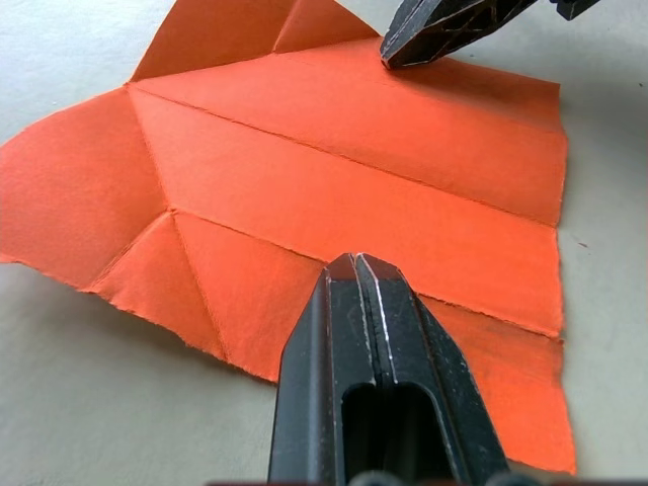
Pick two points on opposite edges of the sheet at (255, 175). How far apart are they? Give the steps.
True size ≈ 14.4 cm
Edges: (58, 112), (560, 274)
Apparent size = √((560 − 58)² + (274 − 112)²) = 527 px
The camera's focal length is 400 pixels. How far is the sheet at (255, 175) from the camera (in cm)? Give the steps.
Depth = focal length × true size / apparent size = 400 × 14.4 / 527 = 10.9 cm
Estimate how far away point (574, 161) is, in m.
0.136
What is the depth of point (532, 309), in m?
0.099
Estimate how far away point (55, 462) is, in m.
0.075
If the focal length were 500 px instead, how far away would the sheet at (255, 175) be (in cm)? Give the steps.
Depth = focal length × true size / apparent size = 500 × 14.4 / 527 = 13.7 cm
